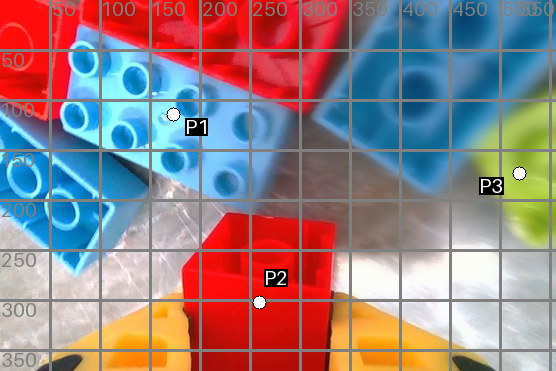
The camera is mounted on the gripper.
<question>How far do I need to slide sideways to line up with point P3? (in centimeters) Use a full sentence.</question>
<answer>The lateral move that lines the hand up with point P3 is 6.2 cm to the right.</answer>
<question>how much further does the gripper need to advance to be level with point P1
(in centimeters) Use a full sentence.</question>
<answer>The forward offset of point P1 from the gripper's fingertips along the approach axis is 2.6 cm.</answer>
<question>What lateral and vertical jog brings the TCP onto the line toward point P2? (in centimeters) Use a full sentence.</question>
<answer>The lateral and vertical move bringing the gripper in line with point P2 is 0.1 cm to the left and 2.0 cm up.</answer>
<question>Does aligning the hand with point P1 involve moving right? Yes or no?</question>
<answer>no</answer>
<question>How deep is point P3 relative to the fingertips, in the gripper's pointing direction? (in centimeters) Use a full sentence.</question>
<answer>The along-axis distance from the fingertips to point P3 works out to 1.0 cm.</answer>
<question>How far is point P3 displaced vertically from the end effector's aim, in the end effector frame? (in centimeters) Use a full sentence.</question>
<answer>The TCP, moving up or down in the tool frame to center on point P3, needs to go 3.6 cm up.</answer>
